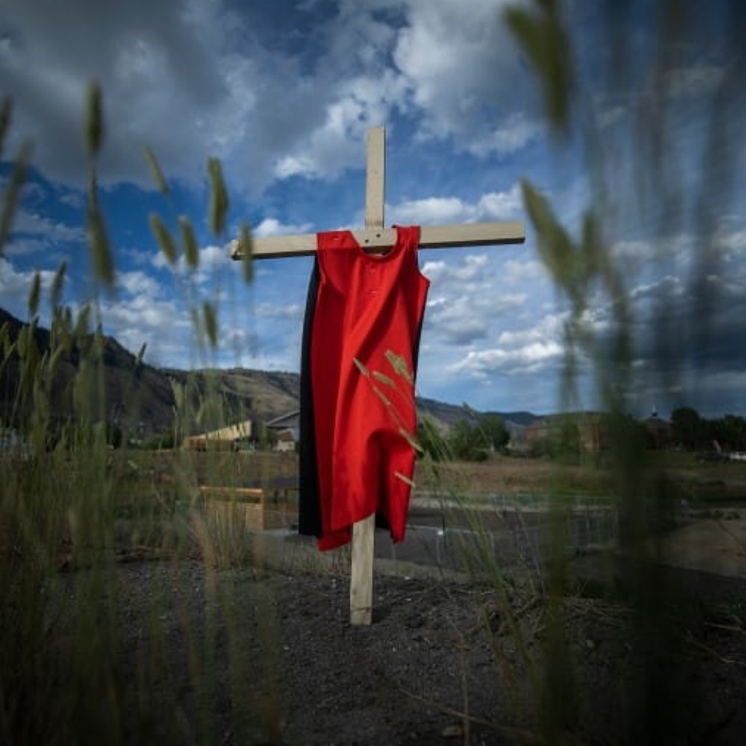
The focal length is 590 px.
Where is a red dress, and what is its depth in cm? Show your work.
Location: (365, 381)
Endpoints: (345, 543), (398, 225)
Apparent size = √((398 − 345)² + (543 − 225)²) = 322 px
Real size ≈ 96.3 cm
Distance from the camera = focal length × real size / apparent size = 590 × 96.3 / 322 = 176.5 cm
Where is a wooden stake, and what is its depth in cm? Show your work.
Location: (381, 242)
Endpoints: (350, 621), (381, 127)
Apparent size = √((381 − 350)² + (621 − 127)²) = 495 px
Real size ≈ 155.8 cm
Distance from the camera = focal length × real size / apparent size = 590 × 155.8 / 495 = 185.7 cm
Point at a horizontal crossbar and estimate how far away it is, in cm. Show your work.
Location: (390, 239)
Endpoints: (234, 250), (523, 230)
Apparent size = √((523 − 234)² + (250 − 230)²) = 290 px
Real size ≈ 91.3 cm
Distance from the camera = focal length × real size / apparent size = 590 × 91.3 / 290 = 185.7 cm
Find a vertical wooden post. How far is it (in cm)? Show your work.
Location: (371, 520)
Endpoints: (362, 621), (375, 127)
Apparent size = √((375 − 362)² + (621 − 127)²) = 494 px
Real size ≈ 141.3 cm
Distance from the camera = focal length × real size / apparent size = 590 × 141.3 / 494 = 168.8 cm
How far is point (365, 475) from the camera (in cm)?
164.7
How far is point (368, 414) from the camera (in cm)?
167.2
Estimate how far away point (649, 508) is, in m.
0.572
